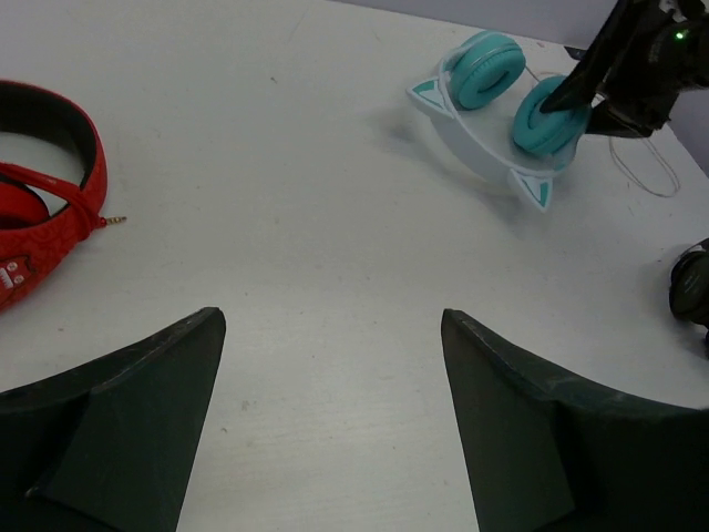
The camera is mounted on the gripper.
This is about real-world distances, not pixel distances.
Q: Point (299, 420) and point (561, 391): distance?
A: about 23.2 centimetres
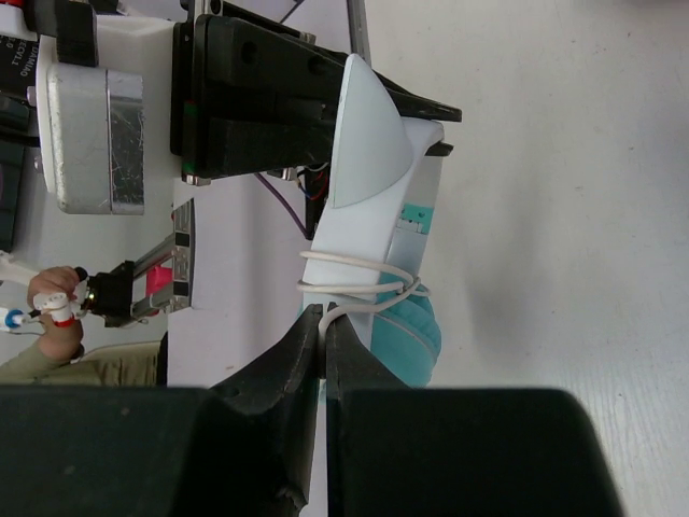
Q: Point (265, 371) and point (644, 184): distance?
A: about 34.3 centimetres
